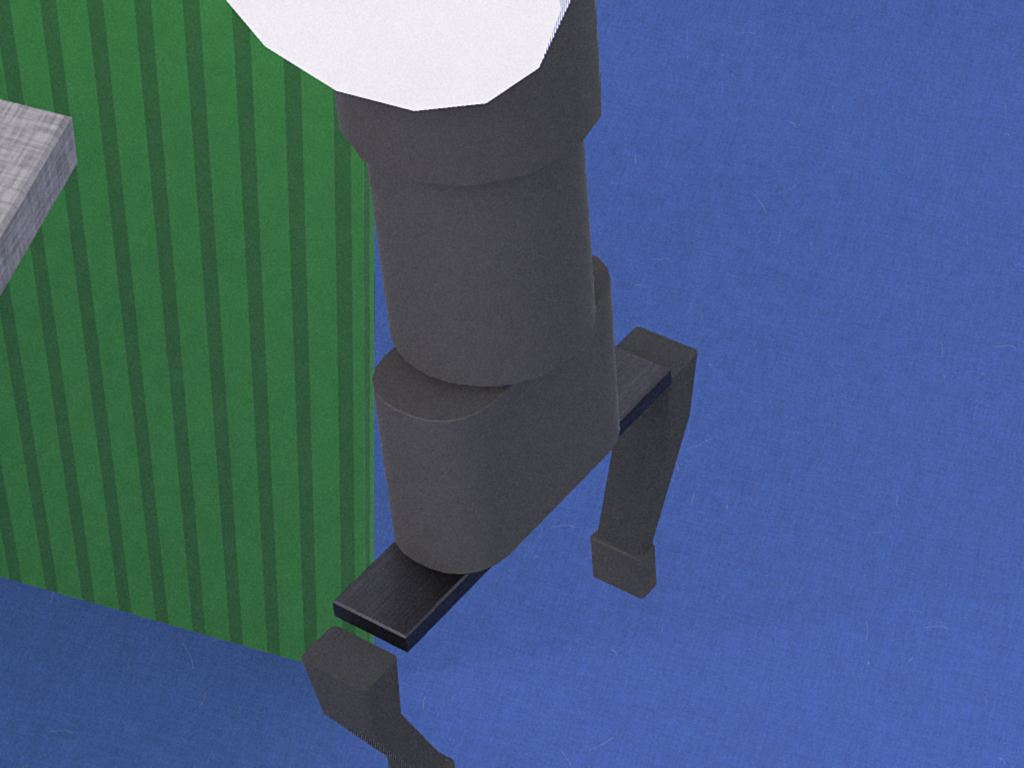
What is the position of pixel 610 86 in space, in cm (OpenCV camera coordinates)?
(8.7, -26.3, 233.5)

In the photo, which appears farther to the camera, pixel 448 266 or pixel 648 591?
pixel 648 591

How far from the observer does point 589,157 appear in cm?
227.8

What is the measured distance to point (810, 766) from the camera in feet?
6.24

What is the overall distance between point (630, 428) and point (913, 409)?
1404mm

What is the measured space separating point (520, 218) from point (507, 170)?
0.061 ft

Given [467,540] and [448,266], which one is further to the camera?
[467,540]

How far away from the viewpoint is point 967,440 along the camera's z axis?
6.880 ft

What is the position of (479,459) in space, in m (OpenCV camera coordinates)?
(-0.008, 0.018, 0.637)

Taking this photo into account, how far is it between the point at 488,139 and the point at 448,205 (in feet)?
0.08

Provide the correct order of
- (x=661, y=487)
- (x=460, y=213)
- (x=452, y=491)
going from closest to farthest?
(x=460, y=213) → (x=452, y=491) → (x=661, y=487)

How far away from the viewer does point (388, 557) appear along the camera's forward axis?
0.67 m

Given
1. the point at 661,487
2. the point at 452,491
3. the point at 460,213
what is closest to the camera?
the point at 460,213

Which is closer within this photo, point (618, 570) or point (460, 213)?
point (460, 213)

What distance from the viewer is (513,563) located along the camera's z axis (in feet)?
6.57

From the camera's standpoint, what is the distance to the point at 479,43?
54.2cm

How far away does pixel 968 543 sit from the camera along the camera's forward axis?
2033mm

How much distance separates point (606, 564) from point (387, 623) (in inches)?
4.84

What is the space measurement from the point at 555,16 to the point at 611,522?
250 mm

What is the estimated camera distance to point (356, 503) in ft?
5.80

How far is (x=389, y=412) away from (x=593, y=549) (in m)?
0.14

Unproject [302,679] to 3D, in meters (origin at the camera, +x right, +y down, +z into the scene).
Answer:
(-0.153, 0.216, 1.930)

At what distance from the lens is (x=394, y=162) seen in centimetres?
58.7
